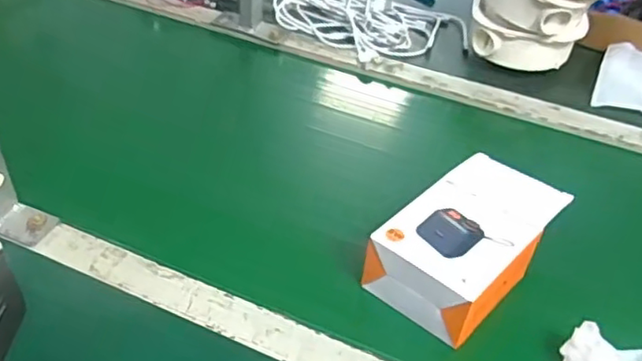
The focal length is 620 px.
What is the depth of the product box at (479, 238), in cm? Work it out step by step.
Edge pixels: (508, 166), (406, 317)
Physical size ≈ 15.8 cm
Size in pixels = sqrt((508 - 406)^2 + (317 - 166)^2) = 182 px
Distance from the camera = focal length * physical size / size in pixels = 620 * 15.8 / 182 = 53.8 cm
